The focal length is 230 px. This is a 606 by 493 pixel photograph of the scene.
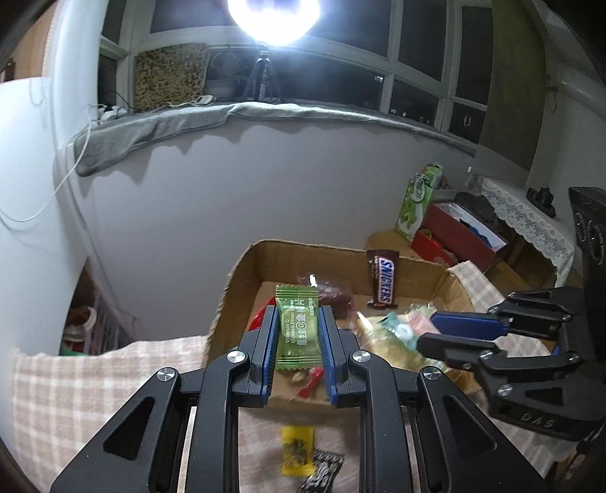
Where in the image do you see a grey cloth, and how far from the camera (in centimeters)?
(152,129), 38.3 centimeters

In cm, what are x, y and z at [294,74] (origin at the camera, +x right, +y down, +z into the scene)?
(-2.5, -98.9, 102.2)

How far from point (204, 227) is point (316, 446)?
1.846ft

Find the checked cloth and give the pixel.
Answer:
(95, 387)

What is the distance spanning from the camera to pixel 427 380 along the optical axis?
0.200 ft

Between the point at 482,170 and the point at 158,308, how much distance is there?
1.553 m

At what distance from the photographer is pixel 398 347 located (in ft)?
0.620

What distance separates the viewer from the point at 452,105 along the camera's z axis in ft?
4.648

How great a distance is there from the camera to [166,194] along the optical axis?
492 mm

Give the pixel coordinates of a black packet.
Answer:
(322, 470)

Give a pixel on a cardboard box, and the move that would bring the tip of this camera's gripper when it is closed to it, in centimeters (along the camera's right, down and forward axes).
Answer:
(242, 273), offset (-5.8, -1.3, 10.9)

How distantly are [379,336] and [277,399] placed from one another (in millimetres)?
112

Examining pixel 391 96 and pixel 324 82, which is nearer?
pixel 324 82

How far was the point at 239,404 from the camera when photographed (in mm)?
68

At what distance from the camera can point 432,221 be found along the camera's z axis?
744 mm

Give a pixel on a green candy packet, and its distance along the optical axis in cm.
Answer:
(296,330), 11.4 cm

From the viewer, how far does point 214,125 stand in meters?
0.444

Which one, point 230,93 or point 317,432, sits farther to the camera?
point 230,93

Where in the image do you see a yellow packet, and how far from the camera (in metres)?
(297, 449), 0.140 metres

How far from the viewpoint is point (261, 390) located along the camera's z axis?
6.9 centimetres

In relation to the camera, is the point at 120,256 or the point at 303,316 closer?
the point at 303,316

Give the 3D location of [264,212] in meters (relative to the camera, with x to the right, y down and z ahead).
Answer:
(-0.094, -0.110, 0.635)

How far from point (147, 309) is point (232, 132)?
61.7 centimetres
